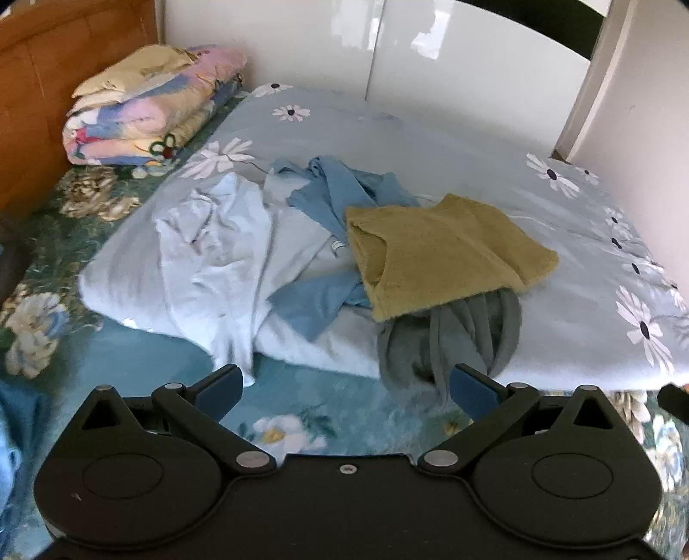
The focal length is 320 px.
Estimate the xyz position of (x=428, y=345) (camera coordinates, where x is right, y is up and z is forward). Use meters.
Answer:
(0.098, -0.073, 0.393)

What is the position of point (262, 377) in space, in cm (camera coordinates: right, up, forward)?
(-12.4, -12.8, 43.6)

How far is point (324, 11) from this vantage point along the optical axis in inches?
39.80

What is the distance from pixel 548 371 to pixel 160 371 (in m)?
0.612

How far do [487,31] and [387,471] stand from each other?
1619 mm

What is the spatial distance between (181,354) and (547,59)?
1.770m

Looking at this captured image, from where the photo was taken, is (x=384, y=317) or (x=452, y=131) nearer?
(x=384, y=317)

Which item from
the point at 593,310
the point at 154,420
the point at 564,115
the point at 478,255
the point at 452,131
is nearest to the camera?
the point at 154,420

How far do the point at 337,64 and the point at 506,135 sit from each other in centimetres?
90.1

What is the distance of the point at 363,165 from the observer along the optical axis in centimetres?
75.2

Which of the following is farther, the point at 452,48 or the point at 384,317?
the point at 452,48

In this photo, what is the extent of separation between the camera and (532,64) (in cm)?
105.5

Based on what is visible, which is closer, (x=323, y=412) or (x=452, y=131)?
(x=323, y=412)

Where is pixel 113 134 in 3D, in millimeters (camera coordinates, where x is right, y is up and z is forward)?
(-643, 417, 621)

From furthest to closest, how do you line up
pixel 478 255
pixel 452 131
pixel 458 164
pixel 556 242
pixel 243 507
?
pixel 452 131, pixel 458 164, pixel 556 242, pixel 478 255, pixel 243 507

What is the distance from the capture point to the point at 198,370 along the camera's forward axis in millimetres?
426

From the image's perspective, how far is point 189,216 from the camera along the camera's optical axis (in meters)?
0.524

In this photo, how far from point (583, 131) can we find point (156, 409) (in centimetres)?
352.8

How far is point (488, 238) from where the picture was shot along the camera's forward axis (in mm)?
569

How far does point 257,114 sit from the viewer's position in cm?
89.5

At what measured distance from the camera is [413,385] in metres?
0.376

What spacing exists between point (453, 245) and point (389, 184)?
23.5 centimetres

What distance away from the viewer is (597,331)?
0.504 meters
